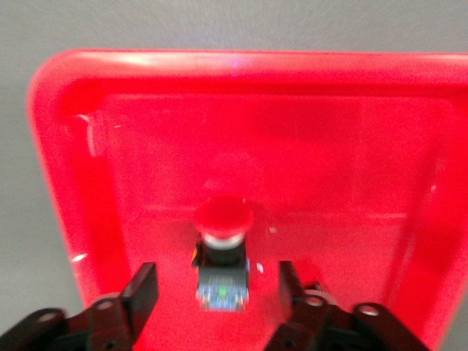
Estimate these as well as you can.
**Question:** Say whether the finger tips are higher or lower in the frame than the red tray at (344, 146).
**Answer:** The finger tips are lower in the frame.

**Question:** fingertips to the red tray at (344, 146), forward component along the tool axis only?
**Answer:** It's 2.5 cm.

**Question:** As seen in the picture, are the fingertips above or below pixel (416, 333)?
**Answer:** In the picture, the fingertips are above pixel (416, 333).

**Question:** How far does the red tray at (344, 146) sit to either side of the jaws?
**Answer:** It comes to 8.0 cm to the right.

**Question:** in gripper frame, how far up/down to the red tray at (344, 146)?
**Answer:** The gripper should go 8.1 cm up.

